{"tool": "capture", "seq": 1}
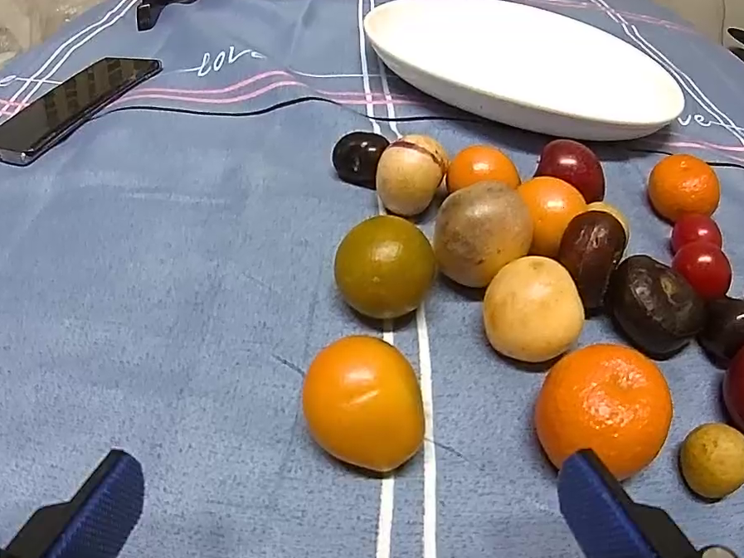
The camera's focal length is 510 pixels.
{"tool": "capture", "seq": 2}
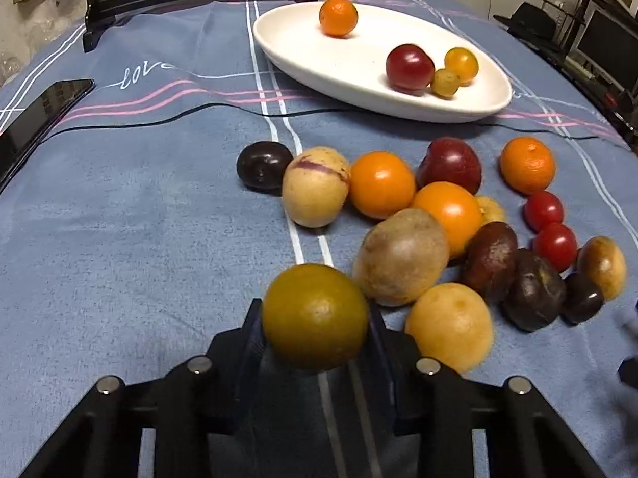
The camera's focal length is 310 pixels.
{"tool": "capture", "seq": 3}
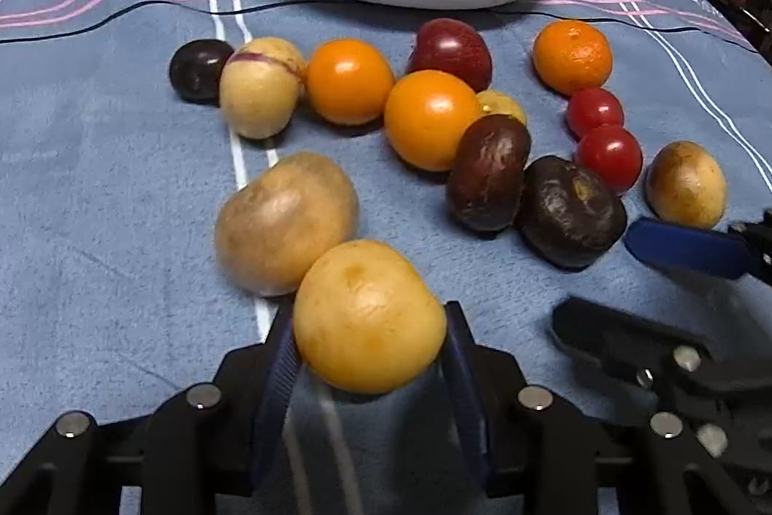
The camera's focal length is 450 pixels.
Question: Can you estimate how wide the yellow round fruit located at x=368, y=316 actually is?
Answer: 1.4 inches

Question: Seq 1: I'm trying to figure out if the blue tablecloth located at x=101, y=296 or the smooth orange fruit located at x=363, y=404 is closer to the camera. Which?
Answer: The smooth orange fruit

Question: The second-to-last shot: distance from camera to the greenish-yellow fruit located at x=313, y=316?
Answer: 3.8 inches

